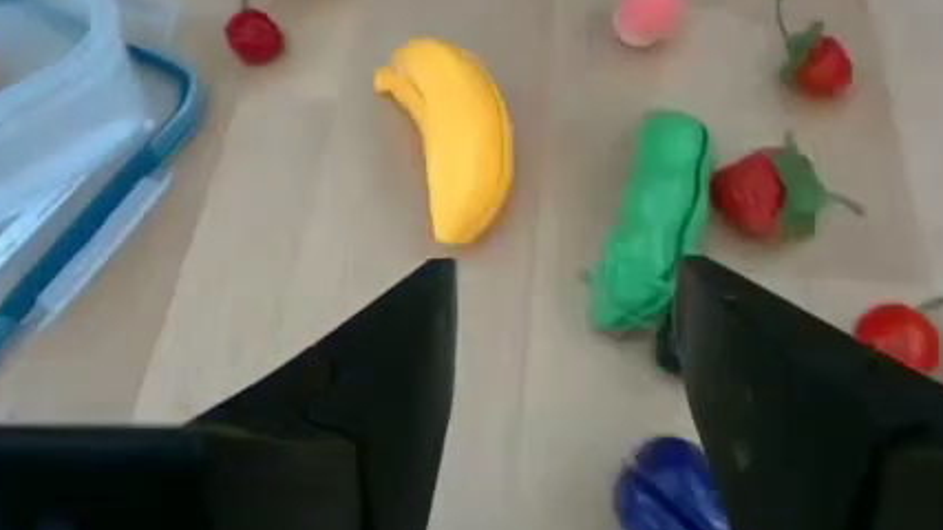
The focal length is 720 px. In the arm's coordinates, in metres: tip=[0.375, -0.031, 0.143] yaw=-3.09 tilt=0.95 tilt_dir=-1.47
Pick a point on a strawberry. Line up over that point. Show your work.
Strawberry: pixel (816, 71)
Spot straight below the gripper: (553, 483)
Error right in the image ≈ 0.114 m
Error up in the image ≈ 0.148 m
Image right, in the arm's axes = (cos(yaw), sin(yaw)) = (cos(-3.09), sin(-3.09)) = (-0.999, -0.052)
Image up, in the arm's axes = (-sin(yaw), cos(yaw)) = (0.052, -0.999)
Move = error right × image right + error up × image up = 0.114 × (-0.999, -0.052) + 0.148 × (0.052, -0.999) = (-0.106, -0.154) m
Goal = tip + move = (0.375, -0.031) + (-0.106, -0.154) = (0.269, -0.185) m
Distance to move = √((-0.106)² + (-0.154)²) = 0.187 m
Lined up to begin with (within 0.02 m)? 0.187 ≥ 0.02, so no
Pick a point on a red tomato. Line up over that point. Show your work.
Red tomato: pixel (893, 327)
Spot straight below the gripper: (553, 483)
Error right in the image ≈ 0.110 m
Error up in the image ≈ 0.039 m
Image right, in the arm's axes = (cos(yaw), sin(yaw)) = (cos(-3.09), sin(-3.09)) = (-0.999, -0.052)
Image up, in the arm's axes = (-sin(yaw), cos(yaw)) = (0.052, -0.999)
Move = error right × image right + error up × image up = 0.110 × (-0.999, -0.052) + 0.039 × (0.052, -0.999) = (-0.108, -0.045) m
Goal = tip + move = (0.375, -0.031) + (-0.108, -0.045) = (0.267, -0.076) m
Distance to move = √((-0.108)² + (-0.045)²) = 0.117 m
Lined up to begin with (within 0.02 m)? 0.117 ≥ 0.02, so no
